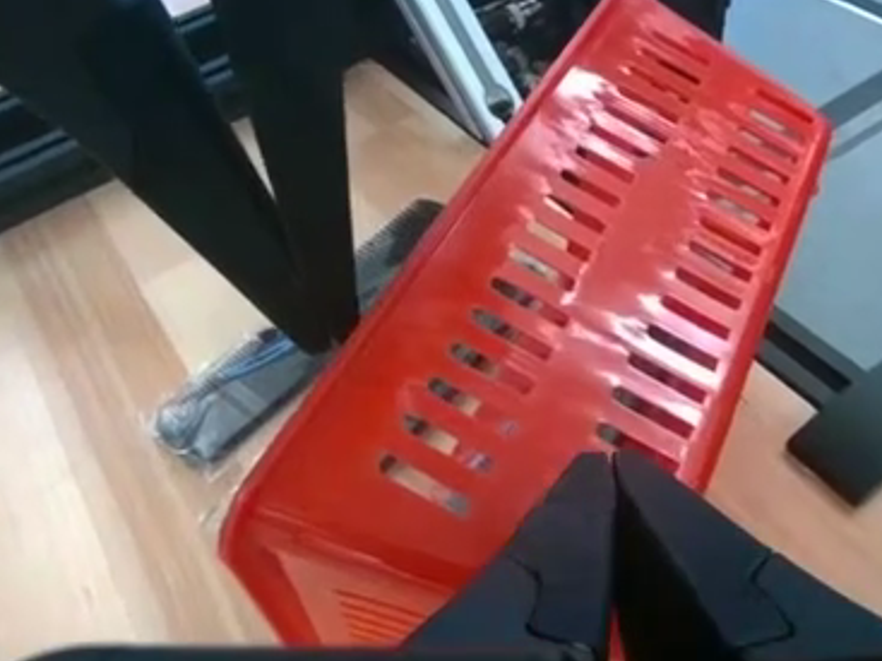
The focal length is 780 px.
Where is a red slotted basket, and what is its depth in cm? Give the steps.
Position in the image: (568, 323)
Edges: (404, 265), (702, 489)
Size in pixels = √((702 − 404)² + (489 − 265)²) = 373 px
Real size ≈ 5.8 cm
Distance from the camera = focal length × real size ÷ size in pixels = 780 × 5.8 ÷ 373 = 12.1 cm
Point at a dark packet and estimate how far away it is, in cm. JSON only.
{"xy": [255, 392], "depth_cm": 24.8}
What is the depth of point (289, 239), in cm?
10.3
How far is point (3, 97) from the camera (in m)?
0.338
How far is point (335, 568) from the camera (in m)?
0.104
